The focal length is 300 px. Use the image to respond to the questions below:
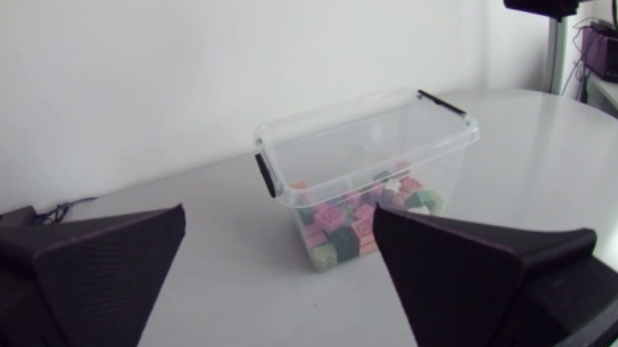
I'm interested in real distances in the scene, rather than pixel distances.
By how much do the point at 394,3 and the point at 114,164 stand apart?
2.718ft

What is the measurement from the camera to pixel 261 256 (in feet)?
1.52

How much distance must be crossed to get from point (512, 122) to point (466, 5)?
15.75 inches

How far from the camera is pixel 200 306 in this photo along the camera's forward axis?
1.281 ft

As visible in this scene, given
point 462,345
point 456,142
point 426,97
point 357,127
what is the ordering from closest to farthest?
point 462,345, point 456,142, point 426,97, point 357,127

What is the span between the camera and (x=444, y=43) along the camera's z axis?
31.26 inches

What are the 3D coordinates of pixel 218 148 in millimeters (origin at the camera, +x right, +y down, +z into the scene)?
(-222, -58, 711)

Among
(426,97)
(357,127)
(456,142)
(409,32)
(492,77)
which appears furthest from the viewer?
(492,77)

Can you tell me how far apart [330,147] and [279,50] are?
0.29 metres

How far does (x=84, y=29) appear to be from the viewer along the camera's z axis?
0.45 m

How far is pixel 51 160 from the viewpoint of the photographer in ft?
1.81

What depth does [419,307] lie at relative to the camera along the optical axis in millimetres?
80

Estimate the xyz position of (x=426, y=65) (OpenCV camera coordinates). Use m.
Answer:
(0.358, -0.310, 0.809)

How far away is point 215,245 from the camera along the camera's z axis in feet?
1.62

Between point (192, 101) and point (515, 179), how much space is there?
71.5 cm

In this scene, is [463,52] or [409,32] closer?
[409,32]

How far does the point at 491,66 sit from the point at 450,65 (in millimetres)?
248

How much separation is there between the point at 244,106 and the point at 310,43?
218mm

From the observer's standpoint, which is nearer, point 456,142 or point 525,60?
point 456,142

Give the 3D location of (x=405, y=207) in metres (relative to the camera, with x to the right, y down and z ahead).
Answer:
(0.133, 0.049, 0.402)

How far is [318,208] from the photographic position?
34.0 cm

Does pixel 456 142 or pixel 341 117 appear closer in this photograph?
pixel 456 142

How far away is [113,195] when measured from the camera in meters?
0.65
